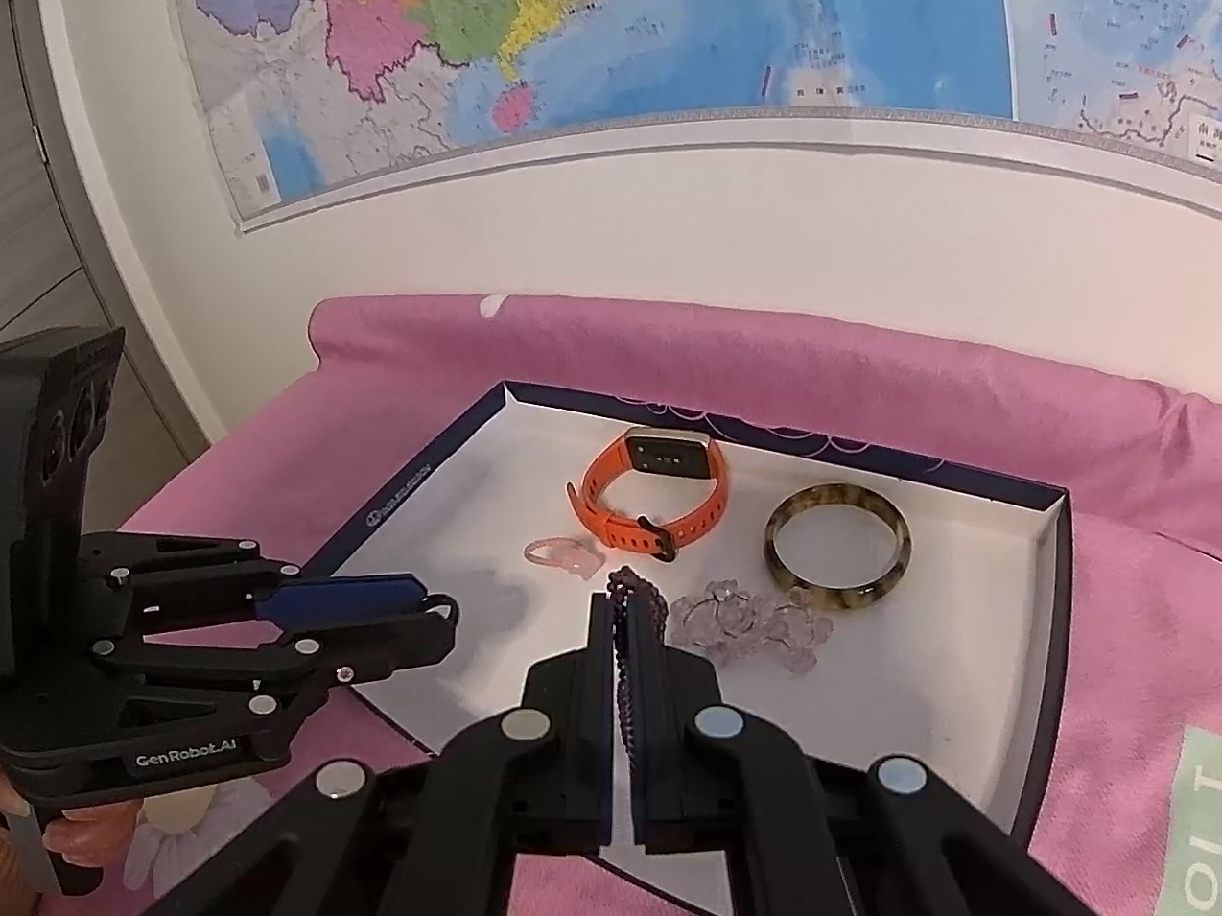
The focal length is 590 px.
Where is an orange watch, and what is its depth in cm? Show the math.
Location: (666, 453)
Opposite edges: (598, 538), (714, 443)
Size in the image = sqrt((714 - 598)**2 + (538 - 443)**2) = 150 px
True size ~ 6.7 cm
Distance = focal length * true size / size in the image = 590 * 6.7 / 150 = 26.4 cm
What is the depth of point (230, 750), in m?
0.10
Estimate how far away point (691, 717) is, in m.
0.08
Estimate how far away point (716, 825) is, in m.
0.07
